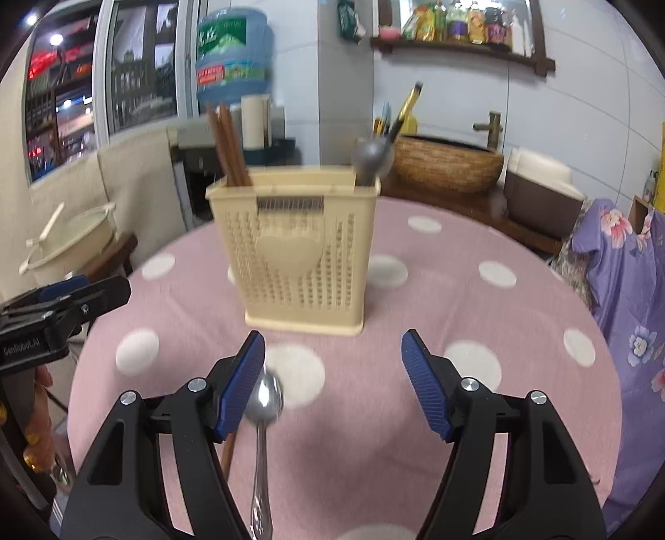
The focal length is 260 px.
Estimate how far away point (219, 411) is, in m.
0.063
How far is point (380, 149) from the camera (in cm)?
18.9
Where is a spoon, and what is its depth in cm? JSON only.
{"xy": [266, 402], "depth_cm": 18.6}
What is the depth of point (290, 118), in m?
0.809
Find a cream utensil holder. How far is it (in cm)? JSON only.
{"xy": [296, 233], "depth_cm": 20.1}
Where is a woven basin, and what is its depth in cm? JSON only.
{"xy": [428, 162], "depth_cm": 60.9}
